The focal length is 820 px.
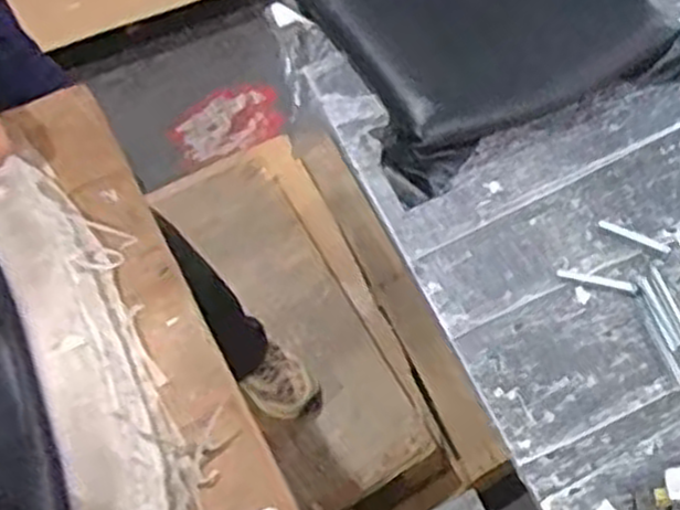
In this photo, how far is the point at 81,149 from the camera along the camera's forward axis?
910 millimetres

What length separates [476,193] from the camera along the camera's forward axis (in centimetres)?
113.7

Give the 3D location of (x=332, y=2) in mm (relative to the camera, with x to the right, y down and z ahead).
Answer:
(1, -391, 1319)

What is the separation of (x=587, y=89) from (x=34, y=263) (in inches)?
29.77

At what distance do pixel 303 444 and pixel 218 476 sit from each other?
93.3 cm

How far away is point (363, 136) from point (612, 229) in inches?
15.61

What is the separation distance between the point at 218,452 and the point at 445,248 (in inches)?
19.47

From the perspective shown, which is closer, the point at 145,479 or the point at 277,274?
the point at 145,479

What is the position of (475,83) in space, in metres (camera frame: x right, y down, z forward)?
(0.201, -0.252, 1.189)

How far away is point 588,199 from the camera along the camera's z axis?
107.0cm

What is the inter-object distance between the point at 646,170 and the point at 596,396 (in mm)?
338

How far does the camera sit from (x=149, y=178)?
2411 mm

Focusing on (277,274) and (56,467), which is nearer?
(56,467)

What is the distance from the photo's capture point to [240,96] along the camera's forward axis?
2.382m

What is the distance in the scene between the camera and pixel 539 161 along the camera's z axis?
1133mm

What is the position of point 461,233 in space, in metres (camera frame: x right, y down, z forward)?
(0.170, -0.030, 1.111)

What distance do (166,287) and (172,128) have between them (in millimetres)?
1673

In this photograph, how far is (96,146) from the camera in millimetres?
901

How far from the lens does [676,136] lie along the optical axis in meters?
1.087

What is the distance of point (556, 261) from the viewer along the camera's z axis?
1.040 m
